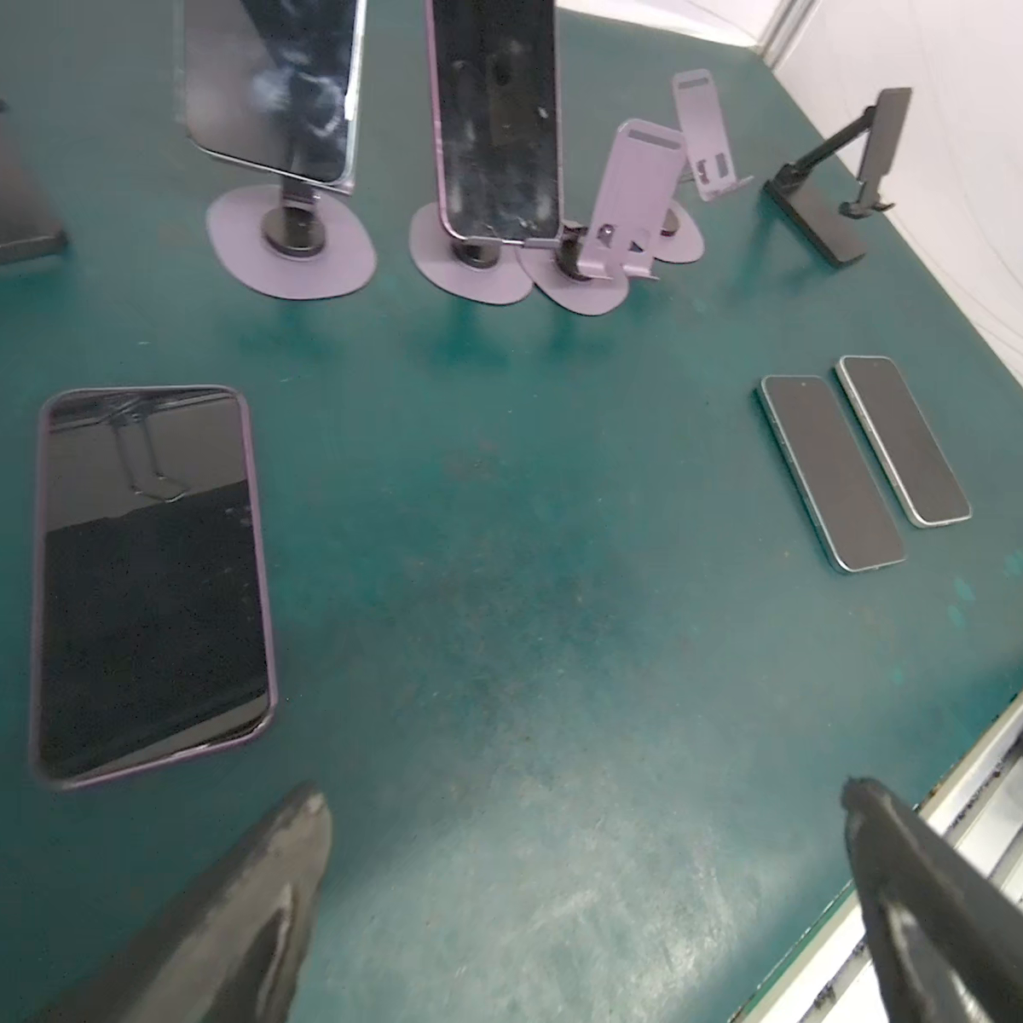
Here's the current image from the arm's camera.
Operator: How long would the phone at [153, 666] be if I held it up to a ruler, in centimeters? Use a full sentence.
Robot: In real life, the phone at [153, 666] is about 15.0 centimetres long.
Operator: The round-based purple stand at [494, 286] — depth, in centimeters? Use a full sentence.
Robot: Along the camera's viewing axis, the round-based purple stand at [494, 286] is 37.5 centimetres out.
